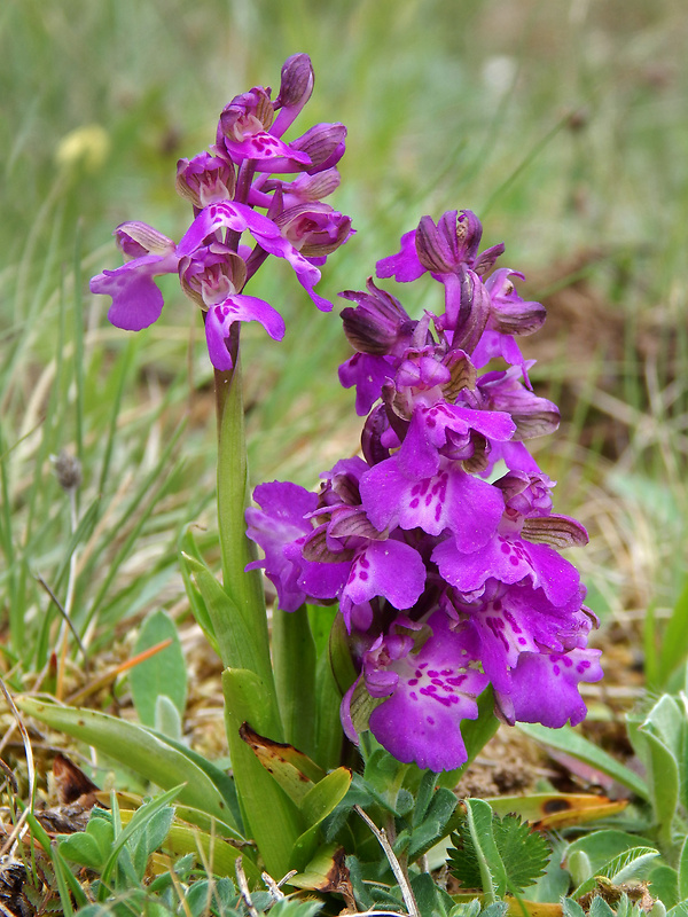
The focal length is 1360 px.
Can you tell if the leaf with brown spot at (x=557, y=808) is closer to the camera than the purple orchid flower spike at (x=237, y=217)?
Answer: Nope.
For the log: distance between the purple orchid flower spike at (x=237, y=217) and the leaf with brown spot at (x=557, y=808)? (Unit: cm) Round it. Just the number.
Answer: 10
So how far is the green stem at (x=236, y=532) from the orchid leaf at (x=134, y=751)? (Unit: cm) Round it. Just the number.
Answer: 3
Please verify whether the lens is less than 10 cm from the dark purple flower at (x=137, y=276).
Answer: Nope.
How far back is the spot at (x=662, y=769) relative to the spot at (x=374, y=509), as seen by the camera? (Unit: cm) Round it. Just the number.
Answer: 4
